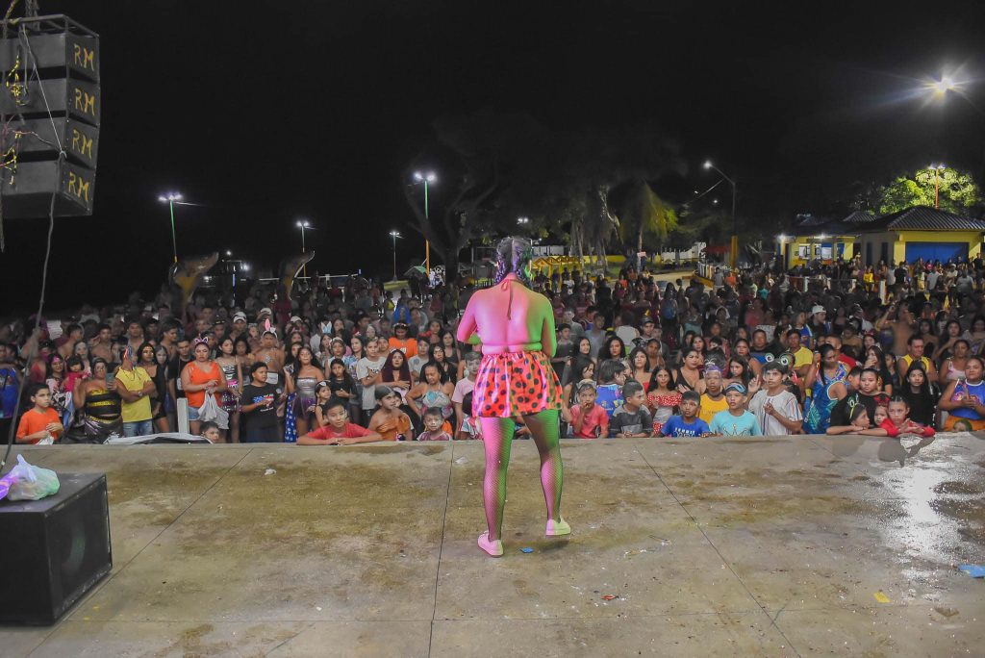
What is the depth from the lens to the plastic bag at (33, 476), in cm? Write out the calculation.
Edge pixels: (0, 480), (59, 480)
Real size parallel to the image plane: about 25.2 cm
Size in the image = 59 - 0 = 59 px
Focal length: about 770 px
Distance from the camera = focal length * real size / size in the image = 770 * 25.2 / 59 = 328.9 cm
